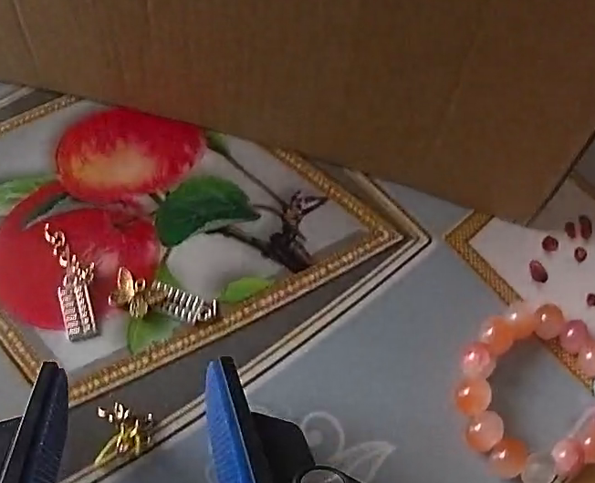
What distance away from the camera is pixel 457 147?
15.4 centimetres

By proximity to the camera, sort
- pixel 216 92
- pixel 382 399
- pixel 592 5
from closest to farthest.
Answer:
pixel 592 5 → pixel 382 399 → pixel 216 92

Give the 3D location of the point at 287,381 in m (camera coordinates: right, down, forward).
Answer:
(-0.002, 0.034, 0.136)

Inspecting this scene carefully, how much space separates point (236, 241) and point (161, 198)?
1.04 inches

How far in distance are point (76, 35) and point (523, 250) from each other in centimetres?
15.2

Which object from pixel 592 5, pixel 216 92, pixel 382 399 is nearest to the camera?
pixel 592 5

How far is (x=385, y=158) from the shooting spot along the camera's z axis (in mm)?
166

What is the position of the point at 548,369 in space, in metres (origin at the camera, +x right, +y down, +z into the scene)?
(0.073, 0.035, 0.145)

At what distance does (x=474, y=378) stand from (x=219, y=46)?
0.109 meters

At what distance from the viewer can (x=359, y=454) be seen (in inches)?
5.08

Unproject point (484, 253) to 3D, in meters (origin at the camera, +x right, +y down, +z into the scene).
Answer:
(0.058, 0.004, 0.165)

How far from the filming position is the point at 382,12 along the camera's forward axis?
0.123 metres

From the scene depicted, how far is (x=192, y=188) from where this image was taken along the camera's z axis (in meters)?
0.164

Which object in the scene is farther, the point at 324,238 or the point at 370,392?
the point at 324,238

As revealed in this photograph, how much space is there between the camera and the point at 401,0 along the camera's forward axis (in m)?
0.119

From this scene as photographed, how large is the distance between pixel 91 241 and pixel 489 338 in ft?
0.370

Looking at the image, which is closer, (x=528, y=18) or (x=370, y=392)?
(x=528, y=18)

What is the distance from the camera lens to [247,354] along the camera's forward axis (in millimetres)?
139

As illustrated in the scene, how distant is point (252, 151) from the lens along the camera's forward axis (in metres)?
0.174

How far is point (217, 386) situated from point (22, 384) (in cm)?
5.6

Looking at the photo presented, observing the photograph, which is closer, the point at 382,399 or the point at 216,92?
the point at 382,399

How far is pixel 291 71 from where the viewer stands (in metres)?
0.147
